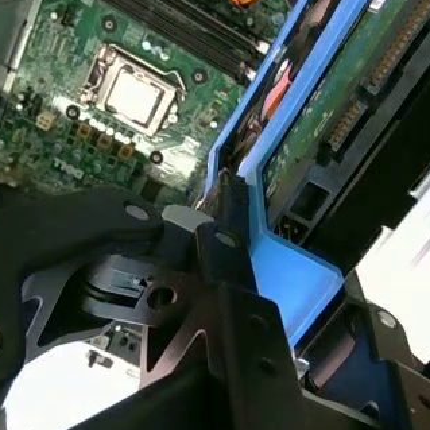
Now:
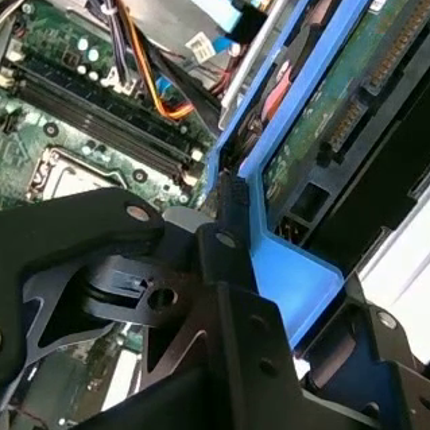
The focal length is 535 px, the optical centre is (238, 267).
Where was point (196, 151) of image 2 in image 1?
[262, 44]
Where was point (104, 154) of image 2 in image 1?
[164, 51]
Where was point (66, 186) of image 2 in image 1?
[123, 87]
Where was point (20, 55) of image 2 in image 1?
out of view
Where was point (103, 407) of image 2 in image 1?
hidden
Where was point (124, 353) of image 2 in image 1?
hidden
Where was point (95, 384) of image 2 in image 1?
hidden
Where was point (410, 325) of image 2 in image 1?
out of view
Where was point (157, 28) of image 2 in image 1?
out of view
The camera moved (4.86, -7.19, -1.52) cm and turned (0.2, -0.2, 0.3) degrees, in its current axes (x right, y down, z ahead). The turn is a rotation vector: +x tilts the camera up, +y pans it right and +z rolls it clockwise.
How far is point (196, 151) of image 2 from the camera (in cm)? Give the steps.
In image 1: (262, 44)
Lens distortion: small
Without the rotation = (262, 44) rotated by (-0.2, 0.2, -0.3) degrees = (263, 46)
Shift in y = 46 − 151 = -105 px
Pixels from centre = 46 − 267 = -221 px
Depth = (focal length × move down − pixels from centre × move ahead) / shift = (535 × (-7.19) − (-221) × (-1.52)) / (-105) = (-3846.65 − 335.92) / (-105) = -4182.57 / (-105) = 39.8 cm
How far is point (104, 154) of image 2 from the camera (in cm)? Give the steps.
In image 1: (164, 51)
Lens distortion: small
Without the rotation = (164, 51) rotated by (-0.2, 0.2, -0.3) degrees = (165, 54)
Shift in y = 54 − 154 = -100 px
Pixels from centre = 54 − 267 = -213 px
Depth = (focal length × move down − pixels from centre × move ahead) / shift = (535 × (-7.19) − (-213) × (-1.52)) / (-100) = (-3846.65 − 323.76) / (-100) = -4170.41 / (-100) = 41.7 cm
